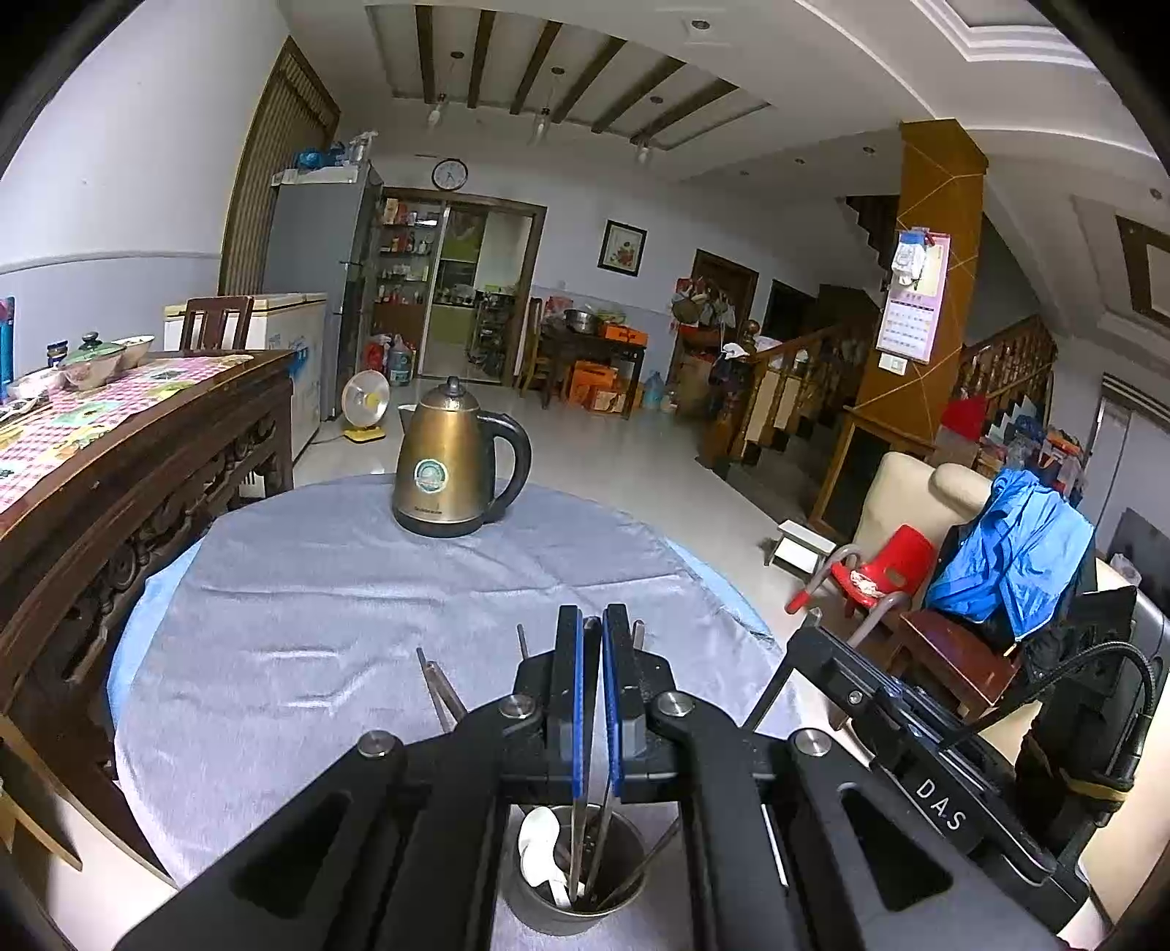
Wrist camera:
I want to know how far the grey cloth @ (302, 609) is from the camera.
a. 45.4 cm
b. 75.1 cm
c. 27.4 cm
a
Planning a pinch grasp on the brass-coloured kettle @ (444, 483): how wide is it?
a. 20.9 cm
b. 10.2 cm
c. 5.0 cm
a
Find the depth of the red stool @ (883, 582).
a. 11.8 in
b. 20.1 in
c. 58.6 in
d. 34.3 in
c
